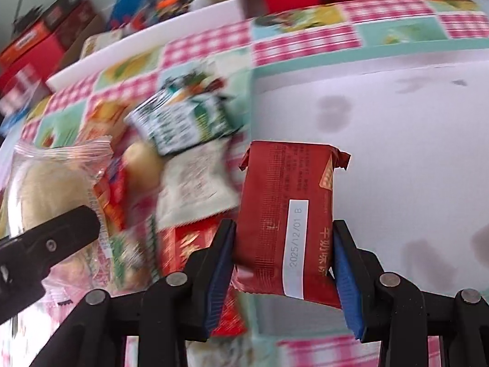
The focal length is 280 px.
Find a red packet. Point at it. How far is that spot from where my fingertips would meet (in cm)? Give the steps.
Where the fingertips would meet: pixel (281, 230), depth ≈ 12.9 cm
Red packet: pixel (283, 244), depth ≈ 10.7 cm
Forward = object depth − fingertip depth = 10.7 − 12.9 = -2.2 cm
Right of the fingertips ≈ 0.0 cm
Down from the fingertips ≈ 0.0 cm
Total distance = √(forward² + right² + down²) = √((-2.2)² + 0.0² + 0.0²) = 2.2 cm
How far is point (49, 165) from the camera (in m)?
0.116
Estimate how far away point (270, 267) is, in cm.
10.3
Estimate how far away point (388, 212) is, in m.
0.188
